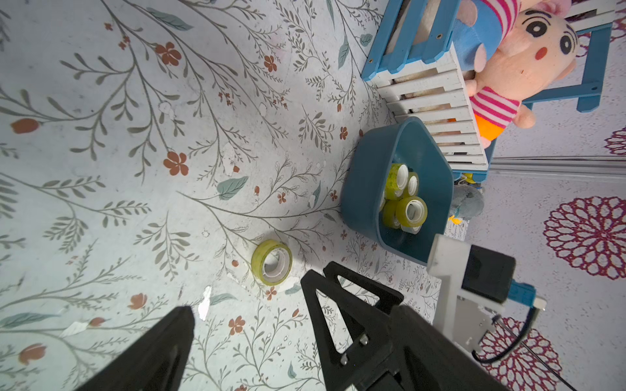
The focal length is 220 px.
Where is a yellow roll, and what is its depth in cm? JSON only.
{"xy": [390, 222], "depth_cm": 38.9}
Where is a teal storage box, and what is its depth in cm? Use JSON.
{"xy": [372, 155], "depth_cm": 27.9}
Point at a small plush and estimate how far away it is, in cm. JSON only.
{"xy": [533, 59], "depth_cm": 30.4}
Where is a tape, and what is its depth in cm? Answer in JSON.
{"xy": [272, 259], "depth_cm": 24.7}
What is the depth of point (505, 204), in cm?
78.3
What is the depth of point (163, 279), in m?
0.180
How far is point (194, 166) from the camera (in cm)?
18.4
